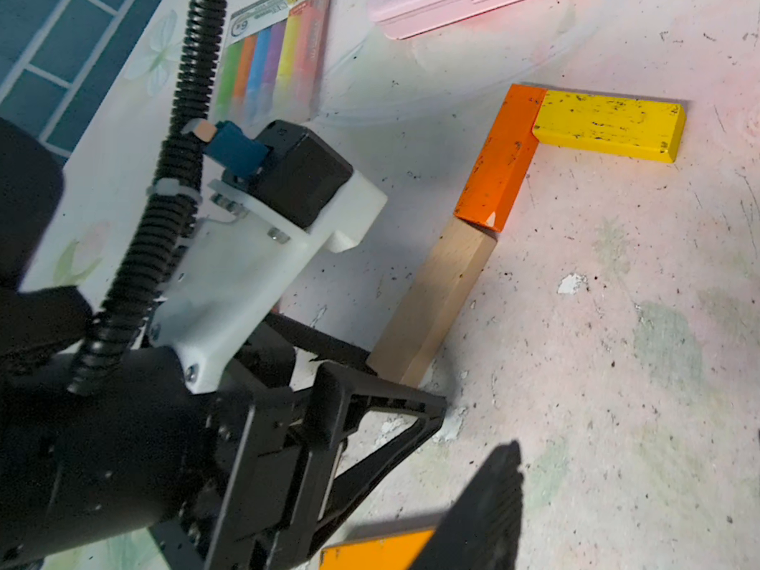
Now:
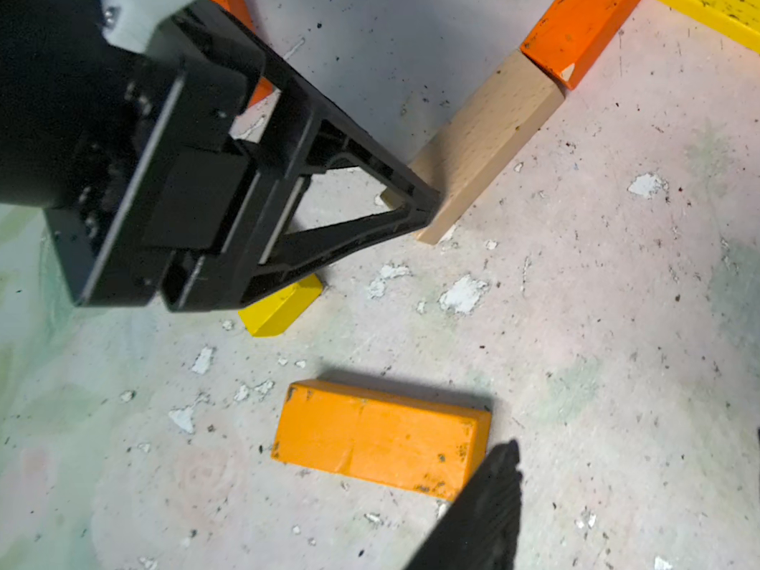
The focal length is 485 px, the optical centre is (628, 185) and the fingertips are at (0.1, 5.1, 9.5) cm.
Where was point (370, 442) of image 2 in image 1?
out of view
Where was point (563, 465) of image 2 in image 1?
[555, 541]
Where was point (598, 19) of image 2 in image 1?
[505, 174]
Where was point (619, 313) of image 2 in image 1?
[572, 393]
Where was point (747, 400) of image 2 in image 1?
[685, 428]
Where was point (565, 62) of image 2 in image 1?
[487, 213]
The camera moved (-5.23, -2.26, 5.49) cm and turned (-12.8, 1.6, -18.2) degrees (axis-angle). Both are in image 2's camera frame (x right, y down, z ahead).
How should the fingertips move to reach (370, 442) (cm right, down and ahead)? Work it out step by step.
Same point in image 1: out of view, so can't triangulate
Depth ≈ 19.5 cm
Right of the camera ≈ -10.4 cm
Down from the camera ≈ 9.7 cm
Offset = (right, down, depth) - fingertips = (-10.4, 9.7, 19.5) - (0.1, 5.1, 9.5) = (-10.5, 4.6, 10.0) cm
Is that point where the fingertips would close? no
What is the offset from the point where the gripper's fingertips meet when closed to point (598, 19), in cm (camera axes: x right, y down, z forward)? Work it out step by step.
Same point in image 1: (505, 174)
Lens distortion: small
Without the rotation = (505, 174) rotated by (12.8, -1.6, 18.2) degrees = (513, 22)
Shift in x = 513 - 598 = -85 px
Pixels from centre = 513 - 628 = -115 px
Depth = (focal length × move right - pixels from centre × move ahead) / shift = (485 × (-5.23) - (-115) × 5.49) / (-85) = (-2536.55 - (-631.35)) / (-85) = -1905.2 / (-85) = 22.4 cm
Right of the camera ≈ -1.4 cm
Down from the camera ≈ -7.2 cm
Offset = (right, down, depth) - fingertips = (-1.4, -7.2, 22.4) - (0.1, 5.1, 9.5) = (-1.5, -12.3, 12.9) cm
Is that point where the fingertips would close? no
